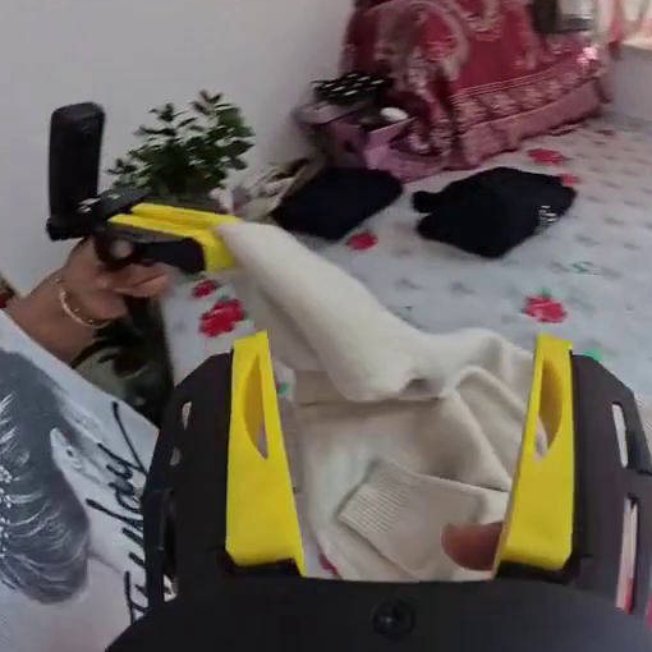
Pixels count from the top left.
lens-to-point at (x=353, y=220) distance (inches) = 41.6
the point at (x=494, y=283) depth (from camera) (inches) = 29.4
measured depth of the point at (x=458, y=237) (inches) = 33.3
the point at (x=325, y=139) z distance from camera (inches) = 53.5
